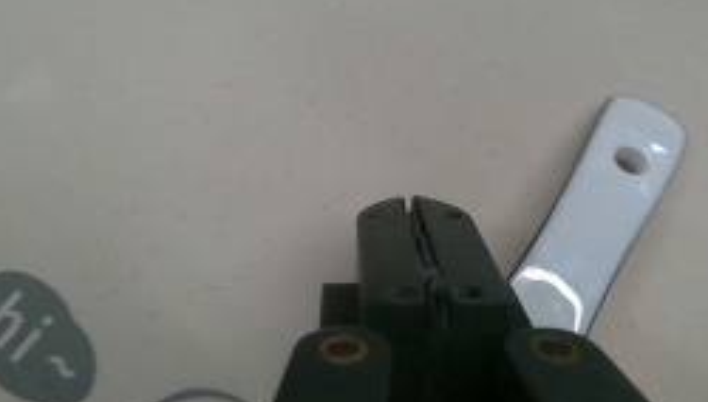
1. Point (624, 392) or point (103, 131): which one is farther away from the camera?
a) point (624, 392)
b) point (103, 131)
b
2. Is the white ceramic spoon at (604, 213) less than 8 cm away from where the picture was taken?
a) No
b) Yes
a
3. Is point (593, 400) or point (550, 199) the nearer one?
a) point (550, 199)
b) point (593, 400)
b
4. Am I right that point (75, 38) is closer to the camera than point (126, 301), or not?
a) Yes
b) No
b
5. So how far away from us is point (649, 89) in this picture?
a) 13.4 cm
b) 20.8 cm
a
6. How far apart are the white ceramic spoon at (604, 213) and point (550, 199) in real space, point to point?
1.1 cm
